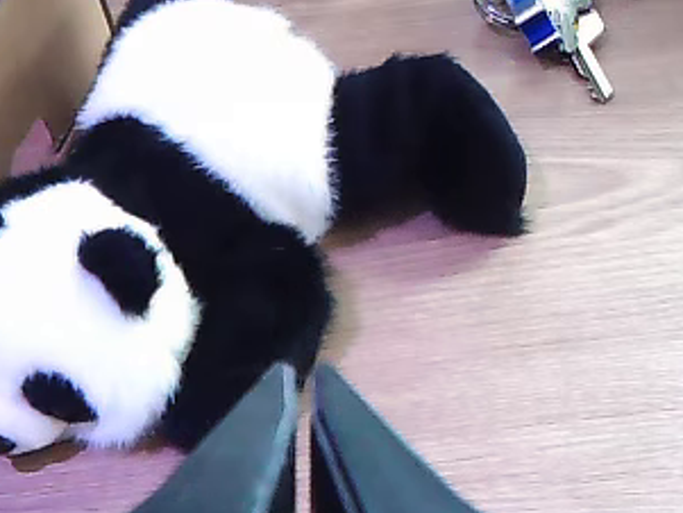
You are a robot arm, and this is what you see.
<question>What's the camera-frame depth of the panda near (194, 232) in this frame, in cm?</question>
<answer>~27.8cm</answer>
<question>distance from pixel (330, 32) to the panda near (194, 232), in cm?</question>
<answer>~17.8cm</answer>
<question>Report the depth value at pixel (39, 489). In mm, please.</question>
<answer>~275mm</answer>
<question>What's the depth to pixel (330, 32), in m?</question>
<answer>~0.429m</answer>
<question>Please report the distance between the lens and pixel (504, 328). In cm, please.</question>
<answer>~29.0cm</answer>
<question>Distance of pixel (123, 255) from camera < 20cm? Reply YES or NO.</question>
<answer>NO</answer>
